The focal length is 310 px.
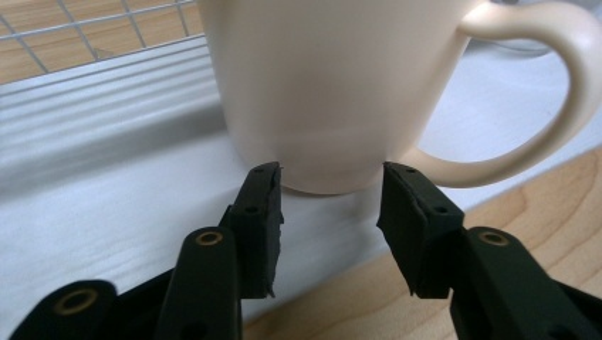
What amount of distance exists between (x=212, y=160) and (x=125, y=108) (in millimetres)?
55

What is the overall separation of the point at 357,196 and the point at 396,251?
4.5cm

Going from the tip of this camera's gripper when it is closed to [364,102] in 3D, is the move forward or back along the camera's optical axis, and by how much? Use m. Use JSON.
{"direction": "back", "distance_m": 0.020}

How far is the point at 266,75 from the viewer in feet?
0.295

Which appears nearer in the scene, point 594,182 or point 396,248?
point 396,248

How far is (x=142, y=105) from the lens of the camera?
5.87 inches

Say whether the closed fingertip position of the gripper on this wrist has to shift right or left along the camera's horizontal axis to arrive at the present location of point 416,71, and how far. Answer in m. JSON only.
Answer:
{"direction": "right", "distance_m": 0.024}

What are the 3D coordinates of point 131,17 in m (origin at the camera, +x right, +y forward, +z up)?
(-0.090, 0.163, 0.081)

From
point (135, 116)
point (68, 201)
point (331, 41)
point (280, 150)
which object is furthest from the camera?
point (135, 116)

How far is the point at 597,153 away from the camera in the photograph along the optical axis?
0.527ft

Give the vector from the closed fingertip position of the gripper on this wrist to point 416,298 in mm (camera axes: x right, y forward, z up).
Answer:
(36, 8, -44)

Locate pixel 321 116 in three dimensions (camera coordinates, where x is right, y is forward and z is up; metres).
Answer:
(0.006, 0.098, 0.017)

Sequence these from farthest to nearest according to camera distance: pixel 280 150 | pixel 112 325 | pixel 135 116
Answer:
pixel 135 116, pixel 280 150, pixel 112 325

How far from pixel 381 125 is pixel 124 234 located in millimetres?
103

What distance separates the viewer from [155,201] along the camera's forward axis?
0.124 m

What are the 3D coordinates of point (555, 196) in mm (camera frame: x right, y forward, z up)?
(123, 147, -12)

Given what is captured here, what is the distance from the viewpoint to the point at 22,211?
12.0 centimetres

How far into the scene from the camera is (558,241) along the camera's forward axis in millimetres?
136

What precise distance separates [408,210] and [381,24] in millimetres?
46

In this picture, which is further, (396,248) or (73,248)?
(73,248)

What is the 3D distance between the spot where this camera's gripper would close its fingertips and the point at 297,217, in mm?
22

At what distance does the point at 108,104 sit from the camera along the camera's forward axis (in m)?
0.149

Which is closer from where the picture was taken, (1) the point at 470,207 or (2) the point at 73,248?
(2) the point at 73,248

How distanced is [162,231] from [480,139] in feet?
0.474

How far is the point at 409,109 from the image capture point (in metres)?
0.102

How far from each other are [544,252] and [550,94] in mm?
84

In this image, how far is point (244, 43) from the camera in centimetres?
8.5
